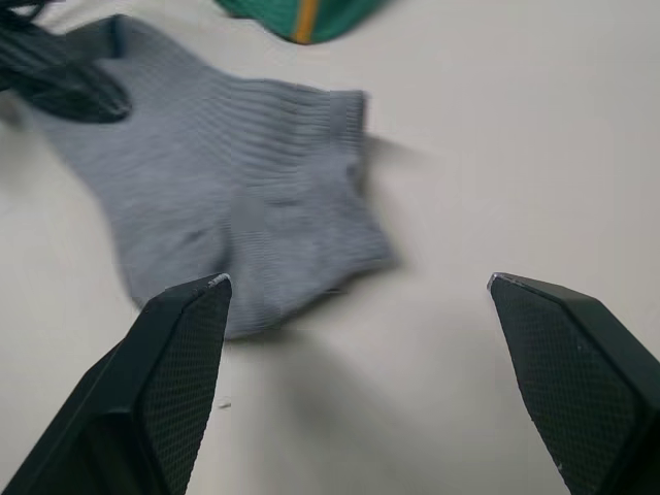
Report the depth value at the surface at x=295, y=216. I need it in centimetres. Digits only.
14.7
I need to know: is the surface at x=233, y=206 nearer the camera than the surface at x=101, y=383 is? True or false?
False
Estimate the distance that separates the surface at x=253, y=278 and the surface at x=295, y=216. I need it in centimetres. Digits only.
2.8
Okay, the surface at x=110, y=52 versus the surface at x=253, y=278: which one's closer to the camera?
surface at x=253, y=278
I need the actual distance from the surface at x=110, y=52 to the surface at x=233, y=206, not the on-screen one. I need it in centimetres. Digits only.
13.9
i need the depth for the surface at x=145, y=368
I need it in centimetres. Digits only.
6.1
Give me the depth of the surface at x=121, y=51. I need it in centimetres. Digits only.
22.0
